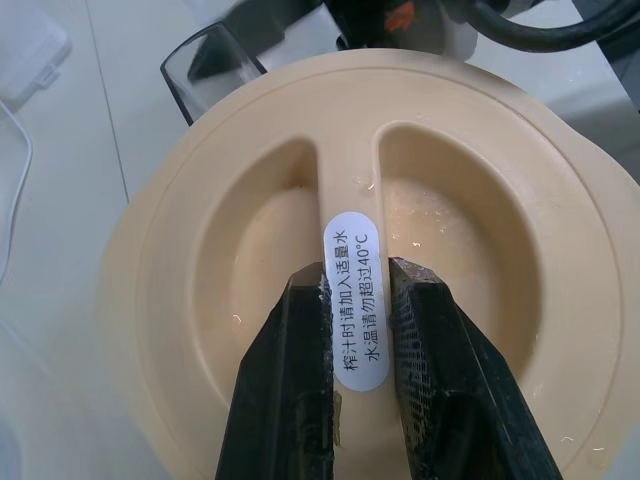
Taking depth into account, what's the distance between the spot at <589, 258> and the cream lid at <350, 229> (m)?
0.059 meters or so.
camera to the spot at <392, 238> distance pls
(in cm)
Roughly 11.1 centimeters from the viewpoint.
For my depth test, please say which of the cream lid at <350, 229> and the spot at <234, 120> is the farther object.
I think the spot at <234, 120>.
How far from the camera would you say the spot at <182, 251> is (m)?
The depth is 0.110 meters.
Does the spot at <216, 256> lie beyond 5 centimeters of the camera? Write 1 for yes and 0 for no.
1
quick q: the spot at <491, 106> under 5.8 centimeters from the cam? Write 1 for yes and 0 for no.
0
